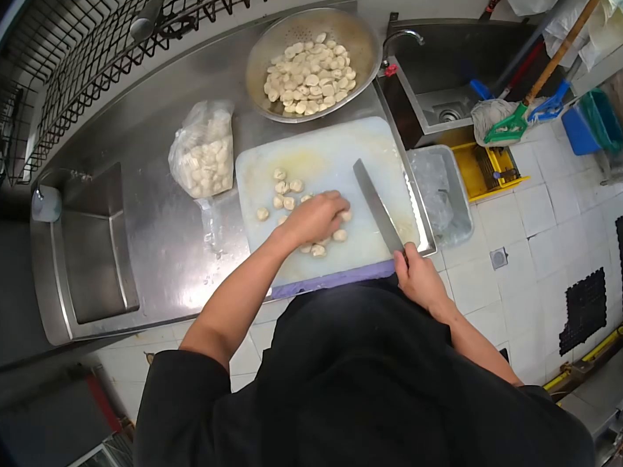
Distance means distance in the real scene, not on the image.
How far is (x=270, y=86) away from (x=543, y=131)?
180.1 centimetres

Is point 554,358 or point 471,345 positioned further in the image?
point 554,358

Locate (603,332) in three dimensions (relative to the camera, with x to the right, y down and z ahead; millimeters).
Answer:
(2211, 823, 1040)

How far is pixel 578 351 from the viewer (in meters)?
1.090

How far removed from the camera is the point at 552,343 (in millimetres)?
1178

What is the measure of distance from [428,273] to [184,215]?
633 mm

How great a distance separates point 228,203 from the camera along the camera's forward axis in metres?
0.686

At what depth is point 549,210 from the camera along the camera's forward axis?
1255mm

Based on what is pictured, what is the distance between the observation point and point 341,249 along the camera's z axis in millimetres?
593

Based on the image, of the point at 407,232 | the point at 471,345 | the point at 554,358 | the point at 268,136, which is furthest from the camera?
the point at 554,358

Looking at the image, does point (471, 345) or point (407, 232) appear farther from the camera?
point (407, 232)

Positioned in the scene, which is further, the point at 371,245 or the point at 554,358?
the point at 554,358

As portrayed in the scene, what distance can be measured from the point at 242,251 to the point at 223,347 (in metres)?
0.325

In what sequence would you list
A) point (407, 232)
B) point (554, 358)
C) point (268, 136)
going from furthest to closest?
1. point (554, 358)
2. point (268, 136)
3. point (407, 232)

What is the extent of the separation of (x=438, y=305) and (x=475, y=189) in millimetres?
1100

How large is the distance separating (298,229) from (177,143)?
0.399m

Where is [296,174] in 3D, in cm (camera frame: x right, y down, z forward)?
(-3.7, -13.6, 62.6)

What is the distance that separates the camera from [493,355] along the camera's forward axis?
348 millimetres

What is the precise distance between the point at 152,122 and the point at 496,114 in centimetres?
115.7

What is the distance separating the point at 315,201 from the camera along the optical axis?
0.525 meters

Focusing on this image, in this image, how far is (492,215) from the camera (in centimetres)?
135.1

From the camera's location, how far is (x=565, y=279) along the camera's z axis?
3.951 feet

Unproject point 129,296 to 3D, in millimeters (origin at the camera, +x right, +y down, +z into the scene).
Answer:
(-972, 321, 1156)
